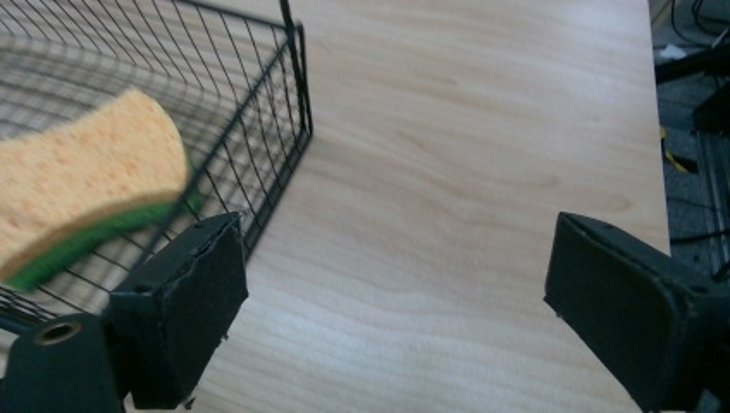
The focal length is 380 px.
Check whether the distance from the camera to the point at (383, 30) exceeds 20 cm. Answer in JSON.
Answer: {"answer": true}
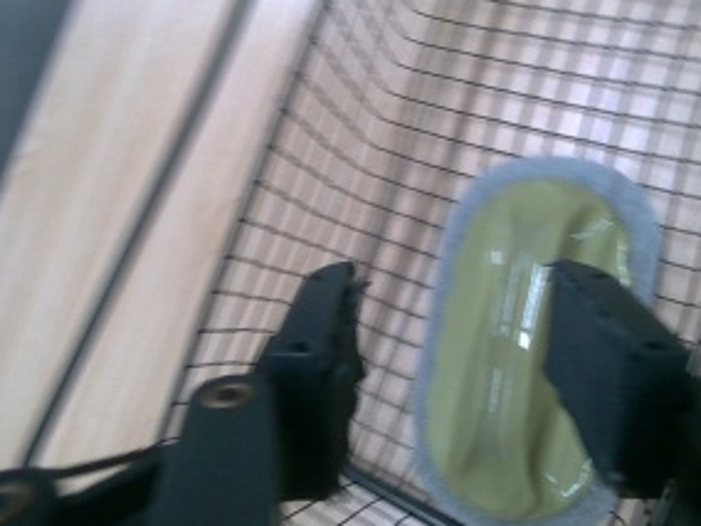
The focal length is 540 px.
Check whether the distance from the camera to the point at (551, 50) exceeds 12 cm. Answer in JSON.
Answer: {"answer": true}
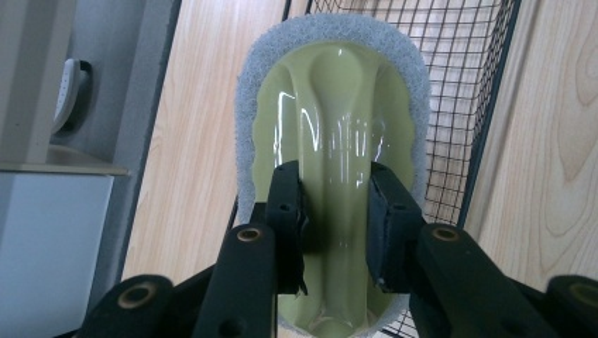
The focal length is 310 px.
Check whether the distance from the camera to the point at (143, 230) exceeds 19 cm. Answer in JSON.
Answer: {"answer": true}
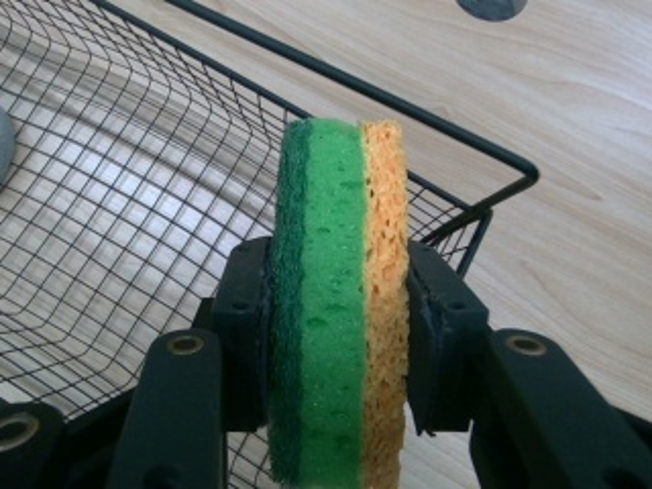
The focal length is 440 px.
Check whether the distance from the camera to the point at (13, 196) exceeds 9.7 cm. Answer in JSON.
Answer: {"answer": true}
